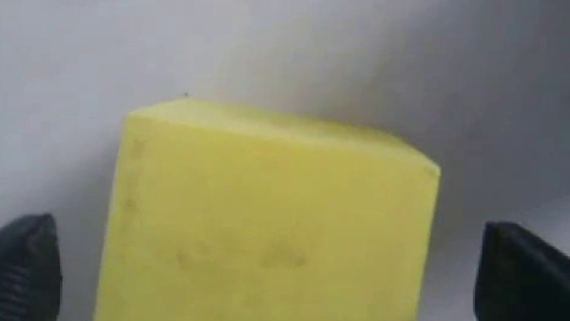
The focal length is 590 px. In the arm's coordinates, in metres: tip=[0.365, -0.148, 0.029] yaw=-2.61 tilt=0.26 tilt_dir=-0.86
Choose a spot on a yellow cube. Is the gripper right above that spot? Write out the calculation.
Yellow cube: pixel (264, 256)
Going straight down, the gripper lands at: (276, 262)
Offset right in the picture ≈ -0.001 m
Offset up in the picture ≈ 0.005 m
Picture right, in the arm's axes = (cos(yaw), sin(yaw)) = (cos(-2.61), sin(-2.61)) = (-0.862, -0.507)
Picture up, in the arm's axes = (-sin(yaw), cos(yaw)) = (0.507, -0.862)
Move = offset right × picture right + offset up × picture up = -0.001 × (-0.862, -0.507) + 0.005 × (0.507, -0.862) = (0.003, -0.004) m
Goal = tip + move = (0.365, -0.148) + (0.003, -0.004) = (0.368, -0.152) m
Length of the move = √(0.003² + (-0.004)²) = 0.005 m
Lined up (within 0.02 m)? 0.005 < 0.02, so yes
